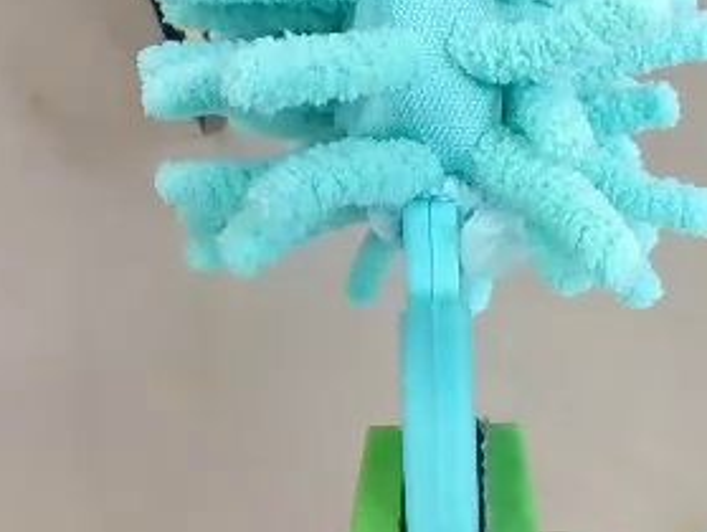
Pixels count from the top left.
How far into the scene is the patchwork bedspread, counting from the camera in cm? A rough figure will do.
patchwork bedspread not found
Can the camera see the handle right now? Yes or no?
yes
